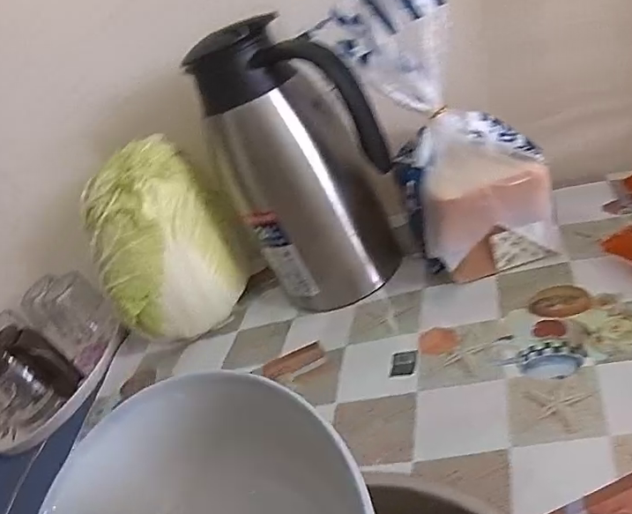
Using depth, how far is the spot at (181, 227) from the spot at (534, 274)?

0.317 meters

For this image, is the spot at (157, 250) less than 0.35 meters away from the camera?

Nope

What is the direct line distance between the spot at (588, 442) and the spot at (142, 115)?

0.553 meters

Of the spot at (400, 10) and the spot at (181, 227), which lies nearer to the camera?

The spot at (400, 10)

How far back from the lens is the spot at (182, 219)?

0.497 meters

Can you estimate how far the spot at (182, 219) is from the spot at (400, 10)?

0.265 meters

Checking: how far is the spot at (588, 442) from my camera right now?

0.289 meters

What's the camera's distance to the spot at (142, 115)?

0.594 meters

